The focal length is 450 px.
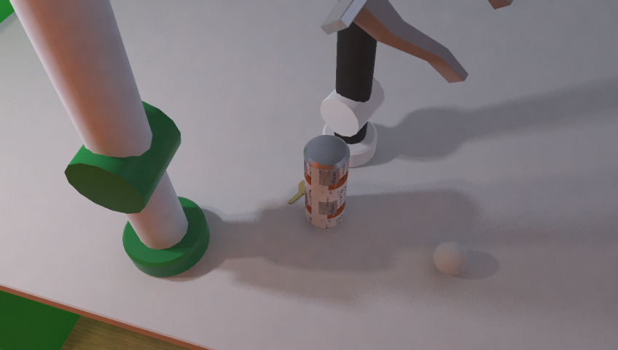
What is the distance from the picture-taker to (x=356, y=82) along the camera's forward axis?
559mm

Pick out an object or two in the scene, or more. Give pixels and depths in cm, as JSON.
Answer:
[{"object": "can", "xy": [326, 180], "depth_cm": 51.6}]

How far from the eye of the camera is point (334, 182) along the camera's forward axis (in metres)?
0.522

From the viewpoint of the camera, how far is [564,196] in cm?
63.4

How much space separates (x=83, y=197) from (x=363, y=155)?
401 millimetres

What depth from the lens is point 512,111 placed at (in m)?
0.736

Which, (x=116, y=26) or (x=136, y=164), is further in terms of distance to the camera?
(x=136, y=164)

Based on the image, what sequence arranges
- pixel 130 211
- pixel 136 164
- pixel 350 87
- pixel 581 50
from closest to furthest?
pixel 136 164, pixel 130 211, pixel 350 87, pixel 581 50

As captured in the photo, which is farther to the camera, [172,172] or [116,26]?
[172,172]

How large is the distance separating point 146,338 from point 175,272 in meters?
0.899

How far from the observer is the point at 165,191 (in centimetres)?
48.9

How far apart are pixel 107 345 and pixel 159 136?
1.105 meters

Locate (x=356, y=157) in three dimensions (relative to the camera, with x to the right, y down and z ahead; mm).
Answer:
(68, -25, 649)

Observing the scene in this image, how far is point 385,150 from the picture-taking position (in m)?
0.688

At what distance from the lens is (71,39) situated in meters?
0.308

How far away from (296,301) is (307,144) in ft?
0.623

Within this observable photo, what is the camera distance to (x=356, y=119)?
22.96 inches

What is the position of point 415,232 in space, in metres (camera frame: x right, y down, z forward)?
(0.142, 0.076, 0.601)
